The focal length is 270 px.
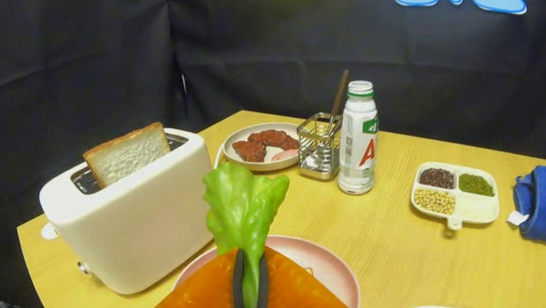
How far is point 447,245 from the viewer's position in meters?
0.309

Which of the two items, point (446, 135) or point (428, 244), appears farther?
point (446, 135)

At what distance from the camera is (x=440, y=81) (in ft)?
1.878

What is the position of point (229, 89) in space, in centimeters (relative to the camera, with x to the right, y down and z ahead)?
(-15.9, -27.5, 96.6)

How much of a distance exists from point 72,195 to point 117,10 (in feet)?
3.068

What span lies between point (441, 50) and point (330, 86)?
0.347 metres

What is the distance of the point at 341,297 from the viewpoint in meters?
0.259

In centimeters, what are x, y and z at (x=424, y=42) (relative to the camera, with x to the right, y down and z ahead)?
(39.1, -31.5, 54.7)

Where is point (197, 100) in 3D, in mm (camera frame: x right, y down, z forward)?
(-318, -258, 1093)

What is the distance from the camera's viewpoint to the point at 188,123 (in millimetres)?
1197

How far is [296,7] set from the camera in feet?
2.256

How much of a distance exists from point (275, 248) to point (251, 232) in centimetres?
21.9

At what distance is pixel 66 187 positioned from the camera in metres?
0.236

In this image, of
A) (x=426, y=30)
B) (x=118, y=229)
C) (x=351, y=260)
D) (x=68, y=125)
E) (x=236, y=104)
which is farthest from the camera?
(x=236, y=104)

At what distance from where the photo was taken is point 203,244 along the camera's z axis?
0.359 m

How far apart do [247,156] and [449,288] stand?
1.580ft

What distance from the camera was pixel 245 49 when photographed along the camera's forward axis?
33.38 inches

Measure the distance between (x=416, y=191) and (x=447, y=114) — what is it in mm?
347

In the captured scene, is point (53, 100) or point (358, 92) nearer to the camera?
point (358, 92)

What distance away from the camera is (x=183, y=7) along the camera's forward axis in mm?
895

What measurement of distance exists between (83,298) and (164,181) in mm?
249

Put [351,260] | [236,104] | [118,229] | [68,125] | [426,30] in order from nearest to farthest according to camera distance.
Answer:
[118,229] → [351,260] → [426,30] → [68,125] → [236,104]

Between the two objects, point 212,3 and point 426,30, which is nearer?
point 426,30
